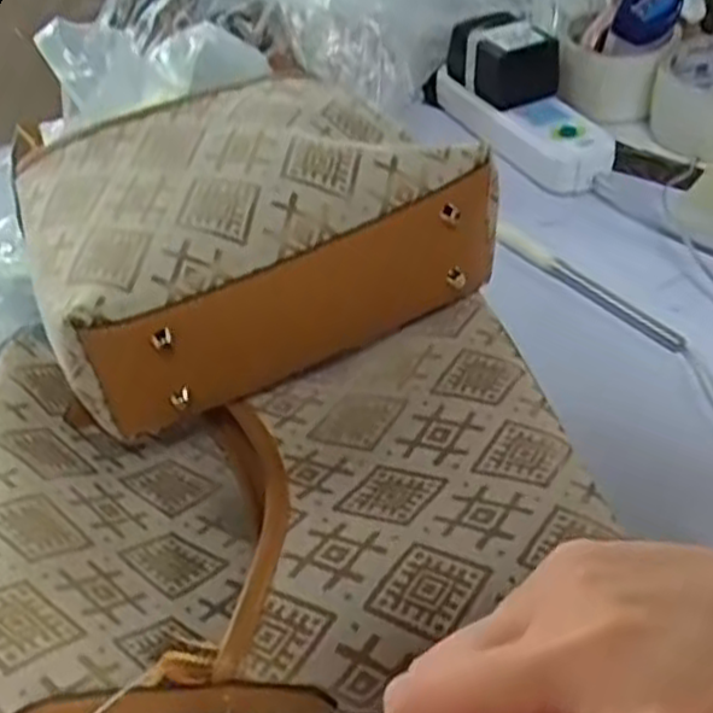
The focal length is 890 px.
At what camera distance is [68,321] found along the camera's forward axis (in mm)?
333

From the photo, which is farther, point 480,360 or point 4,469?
point 480,360

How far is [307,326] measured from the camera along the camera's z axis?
1.292ft

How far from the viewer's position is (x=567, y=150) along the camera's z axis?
23.13 inches

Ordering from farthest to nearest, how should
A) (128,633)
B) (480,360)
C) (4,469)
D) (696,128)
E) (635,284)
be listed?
(696,128) → (635,284) → (480,360) → (4,469) → (128,633)

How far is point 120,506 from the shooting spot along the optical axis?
1.217 feet

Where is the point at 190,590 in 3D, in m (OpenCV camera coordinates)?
(-0.066, 0.092, 0.350)

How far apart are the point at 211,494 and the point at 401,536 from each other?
0.115m

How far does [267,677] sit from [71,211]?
21.5cm

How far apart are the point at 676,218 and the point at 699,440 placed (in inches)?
6.36

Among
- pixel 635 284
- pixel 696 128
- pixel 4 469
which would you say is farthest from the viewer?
pixel 696 128

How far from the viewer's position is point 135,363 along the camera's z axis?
34.9 cm

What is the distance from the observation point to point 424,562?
308 millimetres

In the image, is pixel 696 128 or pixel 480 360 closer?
pixel 480 360

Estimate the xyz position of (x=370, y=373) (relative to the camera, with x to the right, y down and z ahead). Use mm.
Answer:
(7, 8, 402)

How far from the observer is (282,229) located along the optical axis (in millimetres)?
356

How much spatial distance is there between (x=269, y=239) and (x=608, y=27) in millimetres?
408

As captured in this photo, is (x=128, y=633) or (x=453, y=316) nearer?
(x=128, y=633)

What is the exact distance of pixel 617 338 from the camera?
51.0cm

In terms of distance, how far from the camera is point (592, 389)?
51.4 centimetres

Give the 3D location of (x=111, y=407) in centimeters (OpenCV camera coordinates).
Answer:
(-10.1, 2.1, 36.5)

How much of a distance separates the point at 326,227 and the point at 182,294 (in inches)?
2.55

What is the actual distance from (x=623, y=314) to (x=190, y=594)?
297mm
